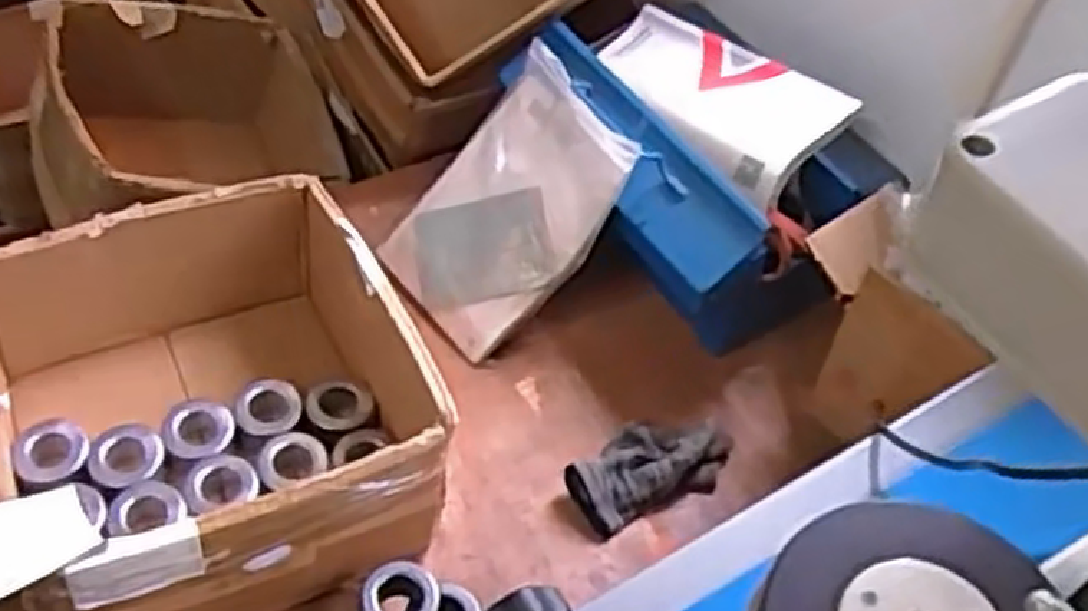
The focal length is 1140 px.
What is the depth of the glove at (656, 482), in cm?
104.8
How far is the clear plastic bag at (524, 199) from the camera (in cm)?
116.1
